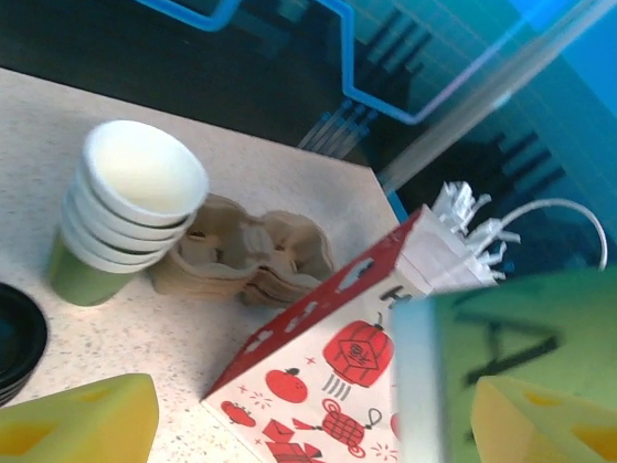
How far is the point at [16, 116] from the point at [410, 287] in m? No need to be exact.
0.47m
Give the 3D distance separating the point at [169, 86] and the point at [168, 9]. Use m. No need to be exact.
0.11m
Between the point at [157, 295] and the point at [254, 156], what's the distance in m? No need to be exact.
0.33m
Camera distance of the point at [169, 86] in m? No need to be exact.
0.61m
